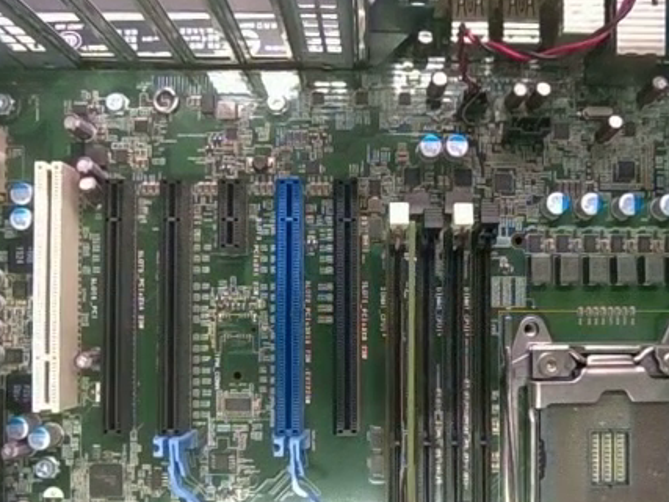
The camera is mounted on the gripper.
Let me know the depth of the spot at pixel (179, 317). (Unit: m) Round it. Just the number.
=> 0.23
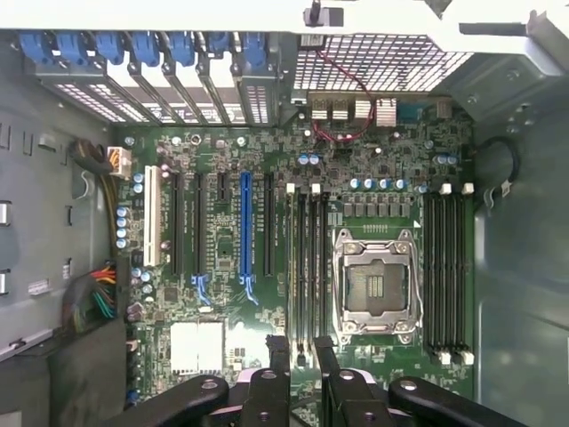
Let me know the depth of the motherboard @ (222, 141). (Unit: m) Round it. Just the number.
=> 0.32
